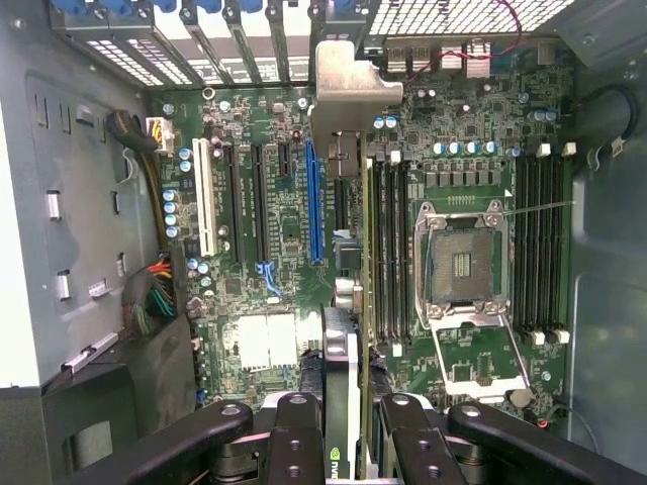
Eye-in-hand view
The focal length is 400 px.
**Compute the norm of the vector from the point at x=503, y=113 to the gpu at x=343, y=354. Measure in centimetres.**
I get 26.2 cm.

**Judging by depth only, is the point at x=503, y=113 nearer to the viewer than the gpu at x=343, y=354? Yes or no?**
No.

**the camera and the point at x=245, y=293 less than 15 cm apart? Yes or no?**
No.

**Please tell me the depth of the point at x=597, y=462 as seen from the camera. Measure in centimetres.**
Depth: 7.9 cm.

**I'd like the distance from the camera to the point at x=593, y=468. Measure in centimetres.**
Maybe 7.6 cm.

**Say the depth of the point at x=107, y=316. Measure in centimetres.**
Depth: 22.8 cm.

